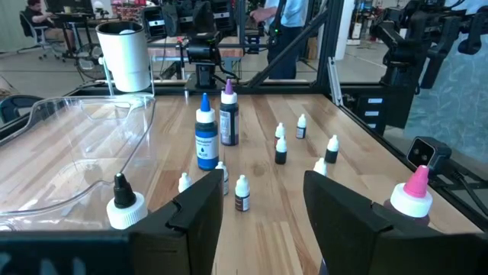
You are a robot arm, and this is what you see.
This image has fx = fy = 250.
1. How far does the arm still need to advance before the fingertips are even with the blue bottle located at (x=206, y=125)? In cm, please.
roughly 25.0 cm
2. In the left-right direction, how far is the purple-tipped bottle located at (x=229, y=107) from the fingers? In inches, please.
1.5 in left
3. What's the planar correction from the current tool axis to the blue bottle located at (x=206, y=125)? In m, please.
0.069 m left / 0.048 m down
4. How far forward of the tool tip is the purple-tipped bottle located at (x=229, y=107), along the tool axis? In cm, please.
roughly 33.2 cm
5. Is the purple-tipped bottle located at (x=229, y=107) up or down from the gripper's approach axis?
down
